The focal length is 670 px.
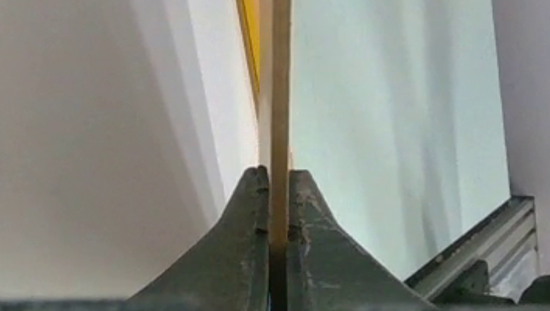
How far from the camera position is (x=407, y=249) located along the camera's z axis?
0.678 metres

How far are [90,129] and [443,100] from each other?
1.563 ft

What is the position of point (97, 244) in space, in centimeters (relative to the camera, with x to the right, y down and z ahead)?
(-10.0, 4.9, 38.4)

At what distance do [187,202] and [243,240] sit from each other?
1.118 feet

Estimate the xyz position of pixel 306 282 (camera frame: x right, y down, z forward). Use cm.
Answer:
(0.4, 1.6, 8.6)

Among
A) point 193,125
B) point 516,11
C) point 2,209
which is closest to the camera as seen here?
point 2,209

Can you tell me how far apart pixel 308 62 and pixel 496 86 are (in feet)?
1.413

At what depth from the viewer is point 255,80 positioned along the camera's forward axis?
0.476 meters

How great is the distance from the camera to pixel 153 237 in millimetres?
415

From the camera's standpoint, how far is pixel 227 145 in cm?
46.6

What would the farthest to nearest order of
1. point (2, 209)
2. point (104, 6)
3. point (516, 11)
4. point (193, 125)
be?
1. point (516, 11)
2. point (193, 125)
3. point (104, 6)
4. point (2, 209)

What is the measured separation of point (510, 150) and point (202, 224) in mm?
672

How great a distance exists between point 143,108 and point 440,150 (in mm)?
427

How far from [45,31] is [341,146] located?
0.295m

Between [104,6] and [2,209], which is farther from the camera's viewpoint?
[104,6]

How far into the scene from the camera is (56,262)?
1.192 ft

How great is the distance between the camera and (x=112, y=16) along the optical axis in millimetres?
389

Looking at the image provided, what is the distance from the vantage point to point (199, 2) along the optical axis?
17.44 inches

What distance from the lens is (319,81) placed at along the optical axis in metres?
0.556

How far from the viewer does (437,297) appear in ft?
2.389

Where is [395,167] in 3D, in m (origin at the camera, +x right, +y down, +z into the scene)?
(0.119, 0.010, 0.659)

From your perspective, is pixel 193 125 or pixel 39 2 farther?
pixel 193 125
